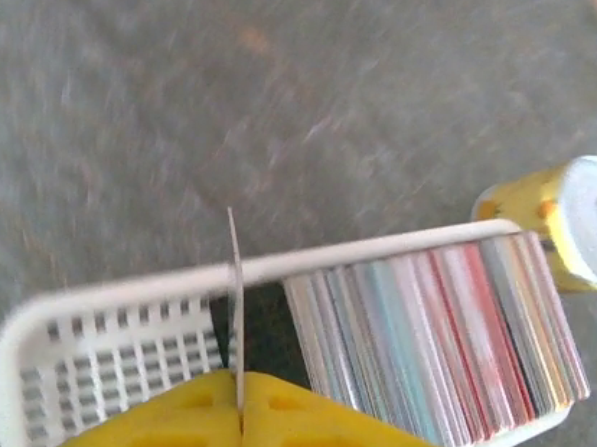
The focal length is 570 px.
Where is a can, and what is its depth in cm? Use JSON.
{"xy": [584, 209], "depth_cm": 30.3}
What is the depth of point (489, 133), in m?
0.377
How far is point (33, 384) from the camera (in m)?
0.224
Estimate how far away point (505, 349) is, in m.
0.258
